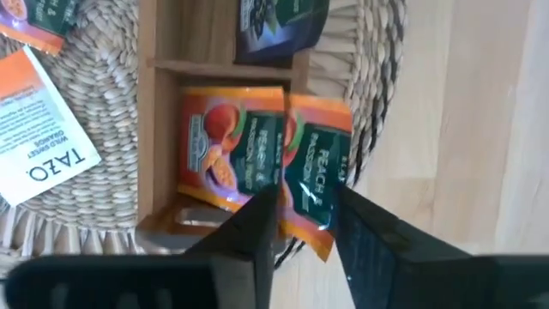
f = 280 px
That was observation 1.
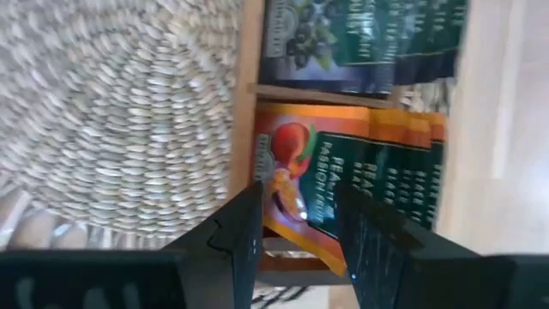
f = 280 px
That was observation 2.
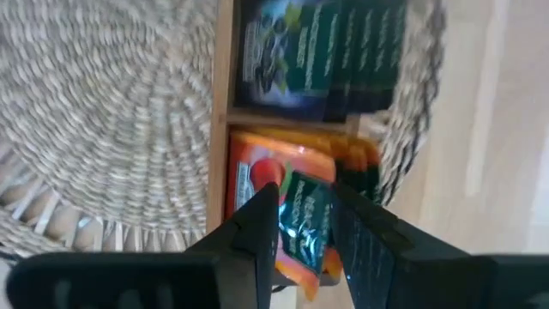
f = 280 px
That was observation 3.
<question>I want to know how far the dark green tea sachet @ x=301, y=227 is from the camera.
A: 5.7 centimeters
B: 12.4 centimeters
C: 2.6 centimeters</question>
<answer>B: 12.4 centimeters</answer>
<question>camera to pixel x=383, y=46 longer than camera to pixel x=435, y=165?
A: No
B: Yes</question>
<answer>A: No</answer>
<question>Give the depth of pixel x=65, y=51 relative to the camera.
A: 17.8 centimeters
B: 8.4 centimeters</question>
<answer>A: 17.8 centimeters</answer>
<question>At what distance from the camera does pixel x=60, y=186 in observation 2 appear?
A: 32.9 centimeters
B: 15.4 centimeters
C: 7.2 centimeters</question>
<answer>B: 15.4 centimeters</answer>
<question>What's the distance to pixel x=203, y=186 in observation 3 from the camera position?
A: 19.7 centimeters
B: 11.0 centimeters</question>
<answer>A: 19.7 centimeters</answer>
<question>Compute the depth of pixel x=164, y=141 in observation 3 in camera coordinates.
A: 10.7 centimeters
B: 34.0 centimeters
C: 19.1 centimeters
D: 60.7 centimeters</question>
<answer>C: 19.1 centimeters</answer>
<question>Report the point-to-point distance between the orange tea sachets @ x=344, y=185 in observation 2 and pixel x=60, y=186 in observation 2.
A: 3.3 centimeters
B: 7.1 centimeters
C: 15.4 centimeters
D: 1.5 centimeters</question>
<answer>C: 15.4 centimeters</answer>
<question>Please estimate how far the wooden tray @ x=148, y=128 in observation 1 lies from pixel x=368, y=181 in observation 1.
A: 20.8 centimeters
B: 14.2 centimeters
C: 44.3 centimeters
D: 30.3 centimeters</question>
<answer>B: 14.2 centimeters</answer>
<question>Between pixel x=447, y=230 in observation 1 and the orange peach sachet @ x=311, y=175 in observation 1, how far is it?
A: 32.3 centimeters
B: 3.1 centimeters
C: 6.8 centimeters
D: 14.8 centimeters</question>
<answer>D: 14.8 centimeters</answer>
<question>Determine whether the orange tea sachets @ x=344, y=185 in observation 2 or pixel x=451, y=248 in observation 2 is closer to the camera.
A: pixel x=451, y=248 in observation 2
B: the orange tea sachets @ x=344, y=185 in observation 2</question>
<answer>A: pixel x=451, y=248 in observation 2</answer>
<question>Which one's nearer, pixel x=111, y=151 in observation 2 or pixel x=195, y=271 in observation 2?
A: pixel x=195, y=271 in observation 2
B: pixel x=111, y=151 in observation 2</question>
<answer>A: pixel x=195, y=271 in observation 2</answer>
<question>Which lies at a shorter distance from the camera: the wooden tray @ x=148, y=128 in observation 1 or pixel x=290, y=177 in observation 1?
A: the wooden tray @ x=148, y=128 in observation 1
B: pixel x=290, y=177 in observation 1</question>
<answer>B: pixel x=290, y=177 in observation 1</answer>
